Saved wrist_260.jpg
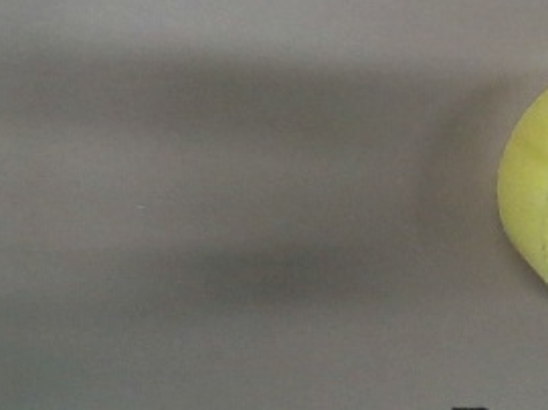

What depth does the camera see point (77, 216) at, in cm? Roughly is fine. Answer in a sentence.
The camera is 34 cm from point (77, 216).

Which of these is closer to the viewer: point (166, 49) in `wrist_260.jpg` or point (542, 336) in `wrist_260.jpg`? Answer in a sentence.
The nearer one is point (166, 49) in `wrist_260.jpg`.

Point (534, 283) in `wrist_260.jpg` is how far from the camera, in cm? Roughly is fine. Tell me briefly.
Close to 37 cm.

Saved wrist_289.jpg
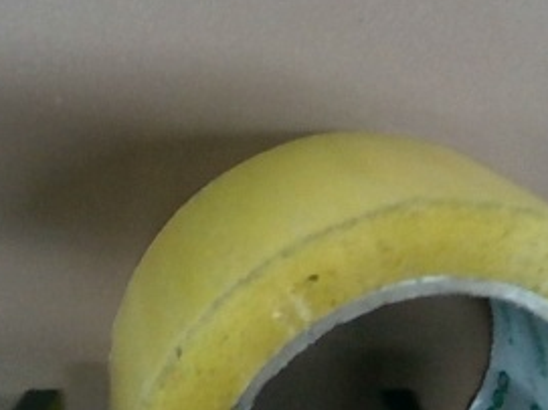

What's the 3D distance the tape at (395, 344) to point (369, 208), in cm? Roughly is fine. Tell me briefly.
About 7 cm apart.

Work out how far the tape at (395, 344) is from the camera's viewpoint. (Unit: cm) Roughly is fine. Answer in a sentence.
It's roughly 19 cm from the lens.

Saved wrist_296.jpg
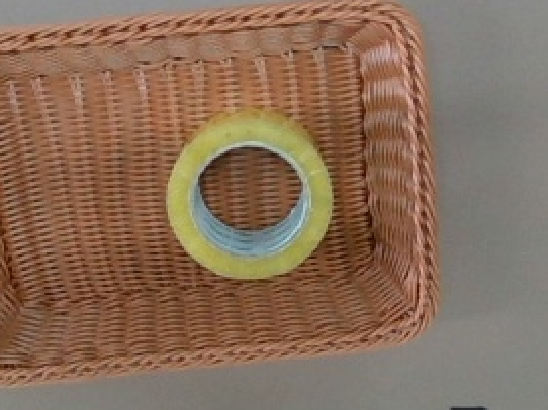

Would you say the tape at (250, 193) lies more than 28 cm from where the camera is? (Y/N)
Y

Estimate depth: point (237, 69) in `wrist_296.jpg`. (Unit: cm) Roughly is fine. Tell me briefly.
Looks like 55 cm.

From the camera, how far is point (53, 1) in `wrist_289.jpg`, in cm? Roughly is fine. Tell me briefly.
Close to 15 cm.

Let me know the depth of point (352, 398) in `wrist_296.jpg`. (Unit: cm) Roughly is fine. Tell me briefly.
Approximately 64 cm.

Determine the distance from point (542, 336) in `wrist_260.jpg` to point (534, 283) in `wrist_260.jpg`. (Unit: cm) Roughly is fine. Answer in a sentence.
I'd say 3 cm.

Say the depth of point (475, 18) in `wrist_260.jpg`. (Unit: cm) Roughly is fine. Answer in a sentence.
I'd say 32 cm.

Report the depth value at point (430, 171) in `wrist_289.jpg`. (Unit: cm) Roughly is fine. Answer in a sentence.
The depth is 15 cm.

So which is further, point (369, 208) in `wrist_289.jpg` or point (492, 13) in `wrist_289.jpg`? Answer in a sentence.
That's point (492, 13) in `wrist_289.jpg`.

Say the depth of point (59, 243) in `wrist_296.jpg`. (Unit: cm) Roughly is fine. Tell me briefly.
Estimated at 58 cm.

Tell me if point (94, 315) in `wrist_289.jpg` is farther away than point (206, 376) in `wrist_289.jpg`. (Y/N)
Y

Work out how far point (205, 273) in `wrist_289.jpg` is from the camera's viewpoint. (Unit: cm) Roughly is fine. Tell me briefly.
14 cm.

